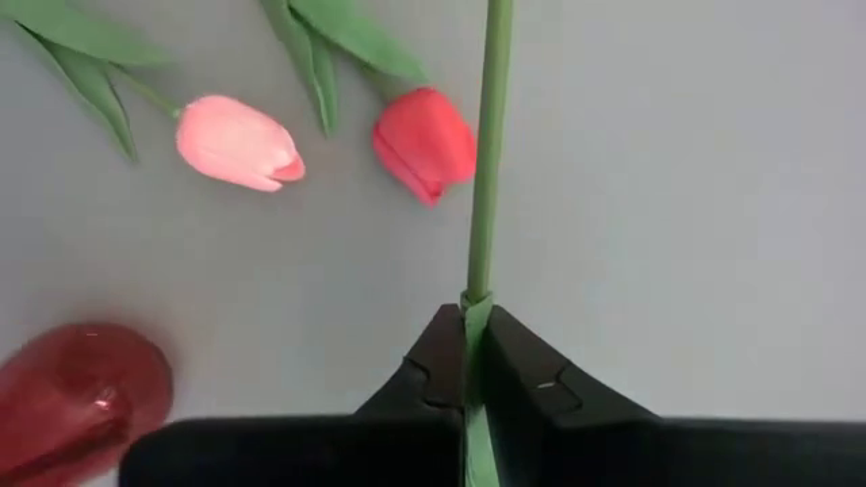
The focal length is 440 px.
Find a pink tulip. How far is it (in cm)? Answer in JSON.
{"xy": [236, 146], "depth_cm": 17.0}
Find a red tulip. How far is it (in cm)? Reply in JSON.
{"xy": [422, 133], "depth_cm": 17.8}
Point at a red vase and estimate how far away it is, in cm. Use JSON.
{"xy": [85, 379], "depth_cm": 18.1}
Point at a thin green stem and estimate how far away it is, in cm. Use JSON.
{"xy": [160, 102], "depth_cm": 18.0}
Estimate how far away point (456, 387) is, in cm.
6.5
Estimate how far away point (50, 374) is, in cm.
17.7
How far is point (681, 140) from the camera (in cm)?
21.6
